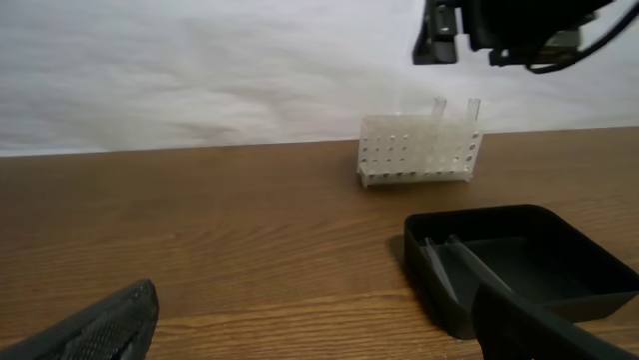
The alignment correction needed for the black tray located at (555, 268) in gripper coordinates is 25.8 centimeters to the right and 16.6 centimeters down.
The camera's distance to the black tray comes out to 35.0 centimeters.
